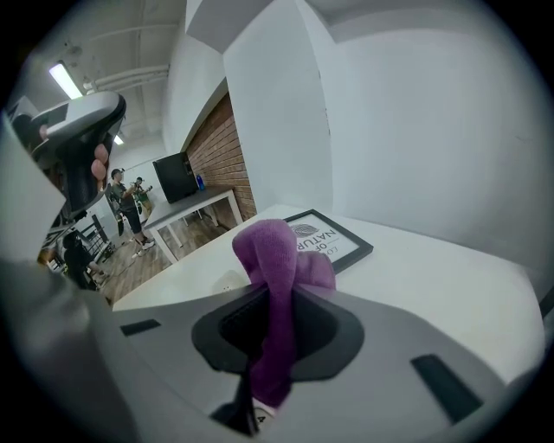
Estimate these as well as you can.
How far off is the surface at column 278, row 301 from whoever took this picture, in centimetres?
9.3 cm.
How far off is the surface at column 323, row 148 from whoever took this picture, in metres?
The surface at column 323, row 148 sits about 0.289 m away.
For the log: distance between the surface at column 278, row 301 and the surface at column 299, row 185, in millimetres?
About 356 mm.
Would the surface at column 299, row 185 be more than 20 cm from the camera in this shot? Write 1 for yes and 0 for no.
1
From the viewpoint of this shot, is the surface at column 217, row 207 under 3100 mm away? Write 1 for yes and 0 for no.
1
